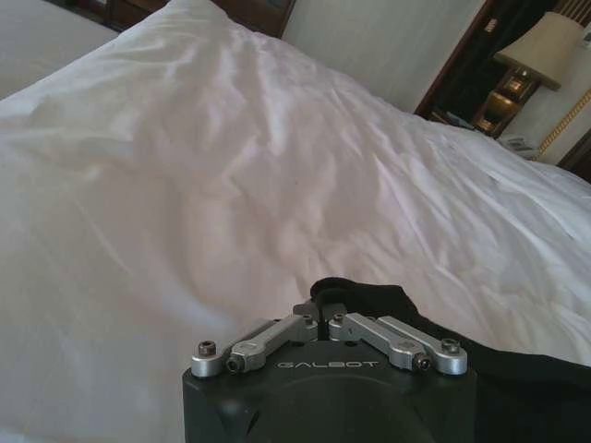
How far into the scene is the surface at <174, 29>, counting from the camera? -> Looking through the camera, the surface at <174, 29> is about 69.0 centimeters away.
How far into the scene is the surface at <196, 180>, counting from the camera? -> Looking through the camera, the surface at <196, 180> is about 33.3 centimeters away.
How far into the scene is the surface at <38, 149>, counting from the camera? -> Looking through the camera, the surface at <38, 149> is about 23.3 centimeters away.
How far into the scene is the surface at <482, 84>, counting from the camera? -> Looking through the camera, the surface at <482, 84> is about 324.8 centimeters away.
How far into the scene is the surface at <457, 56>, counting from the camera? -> Looking through the camera, the surface at <457, 56> is about 319.2 centimeters away.
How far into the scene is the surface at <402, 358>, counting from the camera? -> Looking through the camera, the surface at <402, 358> is about 13.1 centimeters away.
